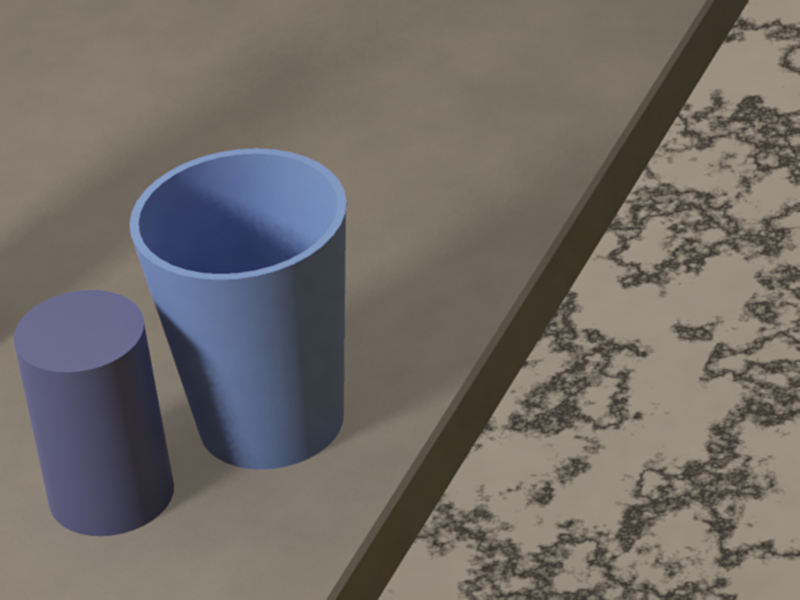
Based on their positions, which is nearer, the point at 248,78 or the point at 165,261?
the point at 165,261

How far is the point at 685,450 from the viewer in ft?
7.472

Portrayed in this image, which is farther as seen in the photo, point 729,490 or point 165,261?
point 729,490

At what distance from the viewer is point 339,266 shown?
1223 millimetres

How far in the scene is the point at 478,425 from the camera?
1.304 meters

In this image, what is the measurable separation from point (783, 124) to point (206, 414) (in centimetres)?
135.1

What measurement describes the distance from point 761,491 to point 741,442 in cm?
5.0

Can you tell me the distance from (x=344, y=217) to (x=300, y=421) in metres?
0.079

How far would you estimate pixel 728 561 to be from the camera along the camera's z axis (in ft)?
7.189

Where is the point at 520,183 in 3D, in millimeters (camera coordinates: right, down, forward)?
(47, -45, 1380)

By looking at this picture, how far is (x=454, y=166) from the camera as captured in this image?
1393 millimetres

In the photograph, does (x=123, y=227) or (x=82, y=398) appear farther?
(x=123, y=227)

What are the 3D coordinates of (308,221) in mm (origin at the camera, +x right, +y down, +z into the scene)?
(-32, -28, 1255)

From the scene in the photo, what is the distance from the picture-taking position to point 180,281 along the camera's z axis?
120.2cm

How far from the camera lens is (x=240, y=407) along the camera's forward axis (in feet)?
4.064

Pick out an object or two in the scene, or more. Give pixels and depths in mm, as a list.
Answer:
- cup (258, 322): 1209 mm

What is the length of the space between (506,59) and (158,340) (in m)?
0.214

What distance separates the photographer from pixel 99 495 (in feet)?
4.033
